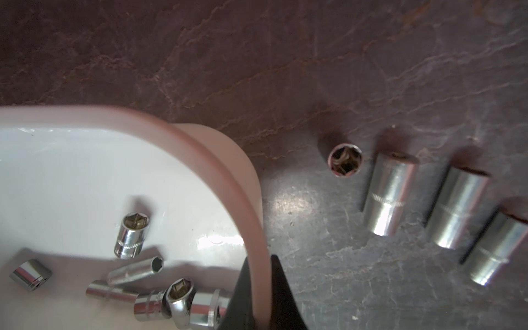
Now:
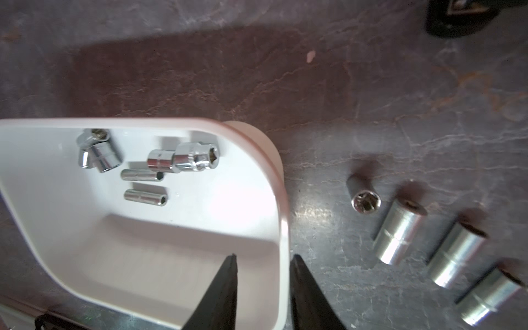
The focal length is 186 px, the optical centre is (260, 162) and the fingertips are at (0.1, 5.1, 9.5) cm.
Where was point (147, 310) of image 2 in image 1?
out of view
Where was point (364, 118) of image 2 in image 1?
[325, 55]
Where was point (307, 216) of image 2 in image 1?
[279, 199]
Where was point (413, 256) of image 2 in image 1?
[408, 220]
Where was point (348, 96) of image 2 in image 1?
[300, 28]
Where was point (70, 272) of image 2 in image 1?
out of view
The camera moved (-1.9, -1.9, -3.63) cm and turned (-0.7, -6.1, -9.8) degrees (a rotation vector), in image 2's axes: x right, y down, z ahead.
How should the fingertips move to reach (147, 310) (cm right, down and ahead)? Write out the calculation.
Match in image 1: out of view, so can't triangulate
Estimated depth ~ 16.5 cm
Right of the camera ~ -10.1 cm
Down from the camera ~ 12.3 cm
From the fingertips = (right, down, depth) - fingertips = (-10.1, 12.3, 16.5) - (0.1, 5.1, 9.5) = (-10.2, 7.2, 7.0) cm
Between the fingers? no
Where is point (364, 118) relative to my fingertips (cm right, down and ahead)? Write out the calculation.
Match in image 1: (325, 55)
Lens distortion: small
Without the rotation = (325, 55) rotated by (0.7, 6.1, 9.8) degrees = (368, 62)
Parallax in y = 62 - 118 = -56 px
Pixels from centre = 62 - 162 = -100 px
Depth = (focal length * move down - pixels from centre * move ahead) / parallax = (186 * (-1.9) - (-100) * (-3.63)) / (-56) = (-353.4 - 363) / (-56) = -716.4 / (-56) = 12.8 cm
Right of the camera ~ 7.2 cm
Down from the camera ~ -2.8 cm
From the fingertips = (right, down, depth) - fingertips = (7.2, -2.8, 12.8) - (0.1, 5.1, 9.5) = (7.1, -7.9, 3.3) cm
Between the fingers? no
